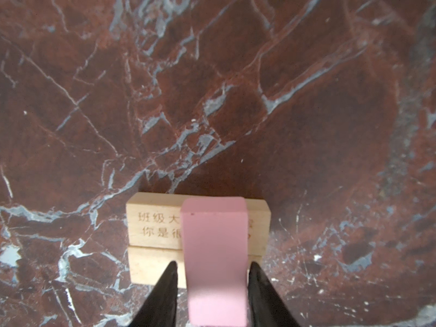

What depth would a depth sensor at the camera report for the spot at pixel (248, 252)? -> approximately 0.099m
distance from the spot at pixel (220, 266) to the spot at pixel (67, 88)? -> approximately 0.115m
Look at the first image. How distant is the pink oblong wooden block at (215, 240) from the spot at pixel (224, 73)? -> approximately 0.074m
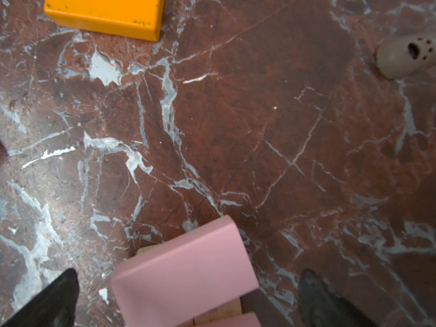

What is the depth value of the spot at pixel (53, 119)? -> approximately 0.111m
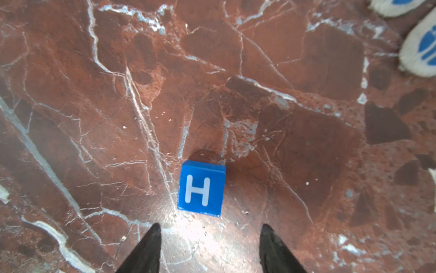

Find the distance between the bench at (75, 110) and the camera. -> approximately 0.134m
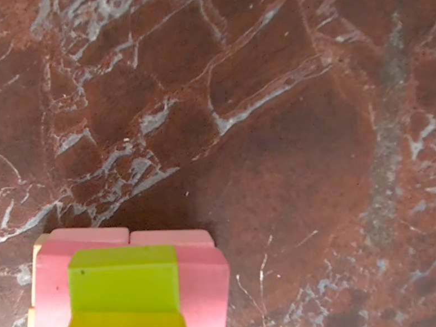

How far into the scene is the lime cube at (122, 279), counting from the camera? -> approximately 0.098m
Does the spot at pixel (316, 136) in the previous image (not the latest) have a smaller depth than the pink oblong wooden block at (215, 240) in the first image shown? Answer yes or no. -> no
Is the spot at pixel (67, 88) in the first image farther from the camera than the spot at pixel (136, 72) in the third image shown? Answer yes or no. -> no
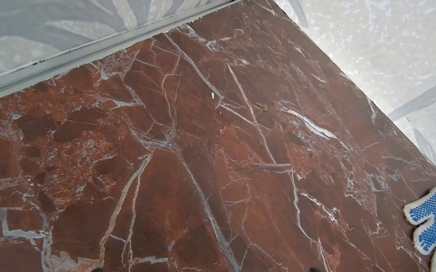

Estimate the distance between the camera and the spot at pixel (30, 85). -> approximately 0.182m
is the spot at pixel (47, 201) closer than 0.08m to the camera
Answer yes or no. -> no
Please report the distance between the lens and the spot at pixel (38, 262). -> approximately 0.131m
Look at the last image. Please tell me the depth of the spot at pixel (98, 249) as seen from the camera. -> approximately 0.148m
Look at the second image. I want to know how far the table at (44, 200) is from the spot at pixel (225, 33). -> approximately 0.136m
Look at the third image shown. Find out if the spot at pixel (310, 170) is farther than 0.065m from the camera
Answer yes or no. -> yes
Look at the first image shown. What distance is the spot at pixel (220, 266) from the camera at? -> approximately 0.083m
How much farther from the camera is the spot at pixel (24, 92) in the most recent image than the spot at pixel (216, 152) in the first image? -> 0.076m
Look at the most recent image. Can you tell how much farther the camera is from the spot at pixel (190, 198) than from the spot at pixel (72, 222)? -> approximately 0.048m
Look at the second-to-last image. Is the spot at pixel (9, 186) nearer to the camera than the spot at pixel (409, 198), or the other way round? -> the spot at pixel (9, 186)
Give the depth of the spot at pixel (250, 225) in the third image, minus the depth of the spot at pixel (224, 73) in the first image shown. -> 0.039m
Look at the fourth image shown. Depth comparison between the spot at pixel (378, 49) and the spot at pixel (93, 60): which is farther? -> the spot at pixel (378, 49)
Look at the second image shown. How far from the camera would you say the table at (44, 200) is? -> approximately 0.112m
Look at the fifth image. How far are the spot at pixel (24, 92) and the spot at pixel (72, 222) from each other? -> approximately 0.111m
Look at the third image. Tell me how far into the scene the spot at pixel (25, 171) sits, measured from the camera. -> approximately 0.142m
